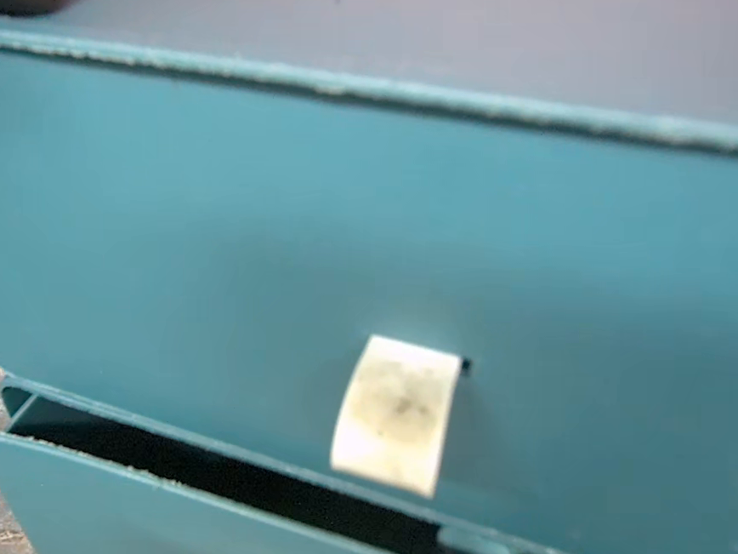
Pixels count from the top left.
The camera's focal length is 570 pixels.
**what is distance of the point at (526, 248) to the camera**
Approx. 73 millimetres

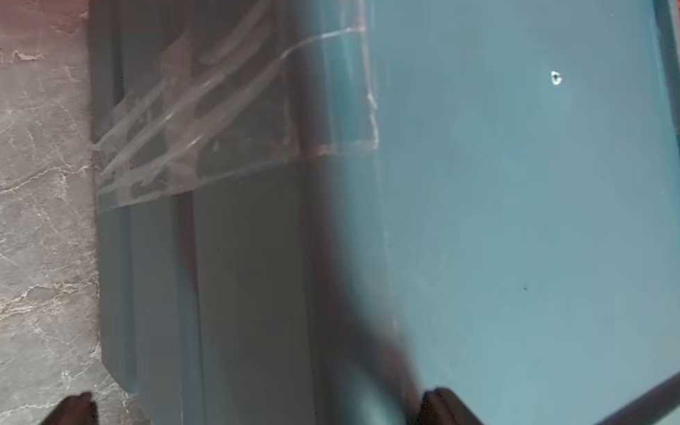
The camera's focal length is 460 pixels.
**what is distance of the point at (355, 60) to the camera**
Approx. 95 millimetres

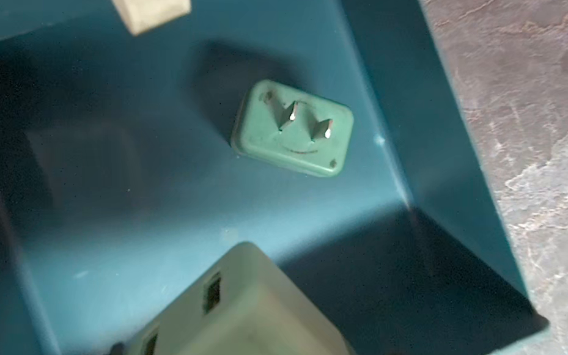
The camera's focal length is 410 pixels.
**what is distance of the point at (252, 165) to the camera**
Approx. 195 millimetres

